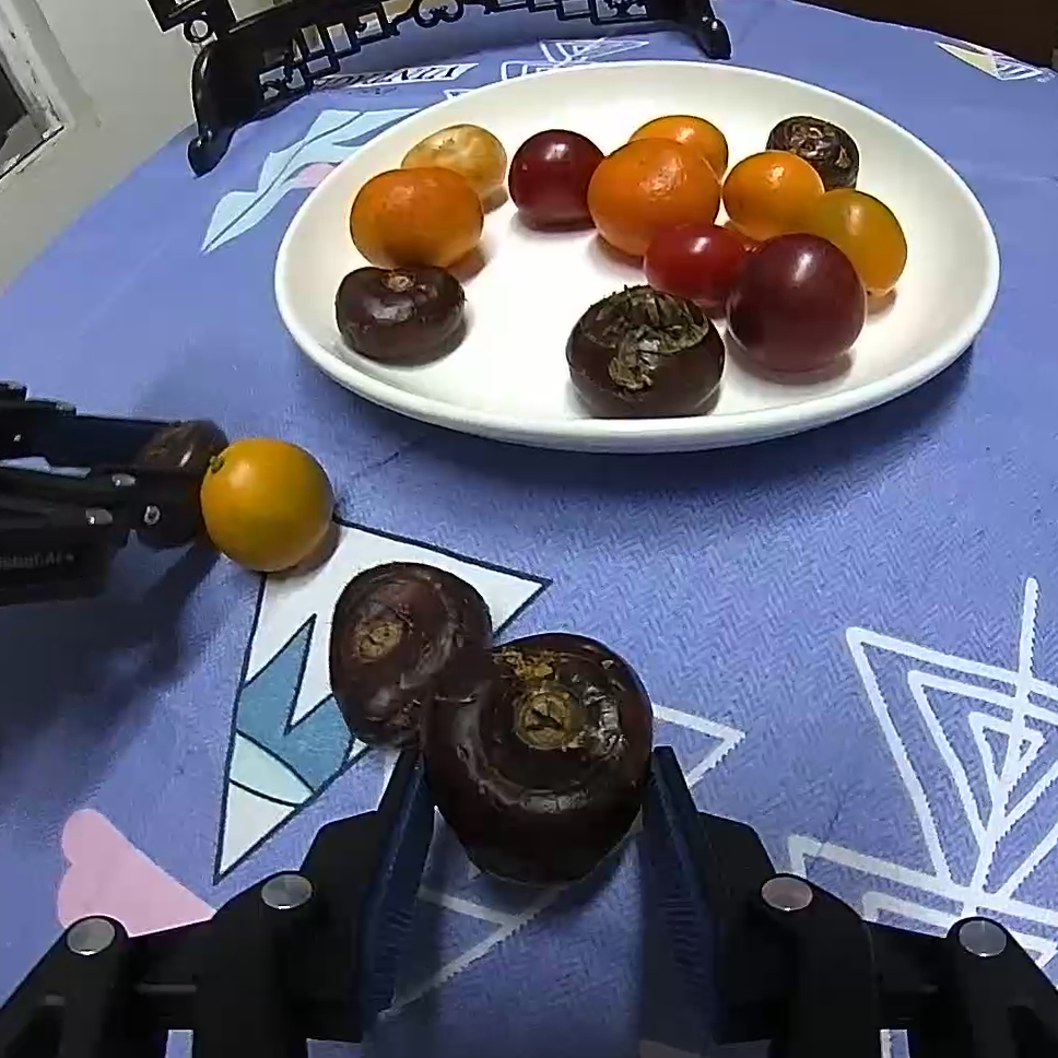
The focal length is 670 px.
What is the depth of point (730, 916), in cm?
7.4
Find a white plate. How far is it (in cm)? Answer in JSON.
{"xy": [502, 381], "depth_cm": 19.3}
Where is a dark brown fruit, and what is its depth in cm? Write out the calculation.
Location: (538, 731)
Edge pixels: (538, 635), (538, 882)
Apparent size = 882 - 635 = 247 px
Real size: about 4.4 cm
Distance = focal length * real size / apparent size = 670 * 4.4 / 247 = 11.9 cm
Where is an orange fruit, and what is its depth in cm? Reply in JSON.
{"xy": [654, 184], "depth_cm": 18.4}
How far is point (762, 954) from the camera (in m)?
0.069
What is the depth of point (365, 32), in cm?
35.8
